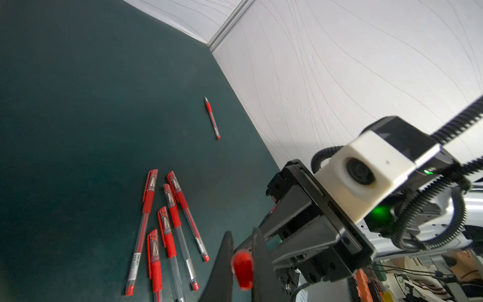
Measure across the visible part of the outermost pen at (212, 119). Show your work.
Actual span ≈ 13.3 cm
Edges: (205, 96), (219, 139)
Span in the image = √((219 − 205)² + (139 − 96)²) = 45 px
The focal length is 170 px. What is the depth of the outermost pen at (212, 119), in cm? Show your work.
Depth = focal length × actual span / span in the image = 170 × 13.3 / 45 = 50.2 cm
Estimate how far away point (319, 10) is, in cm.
57.3
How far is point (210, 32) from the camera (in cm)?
71.0
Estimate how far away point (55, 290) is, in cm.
14.9
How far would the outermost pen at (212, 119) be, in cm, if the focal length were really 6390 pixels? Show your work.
Depth = focal length × actual span / span in the image = 6390 × 13.3 / 45 = 1888.6 cm
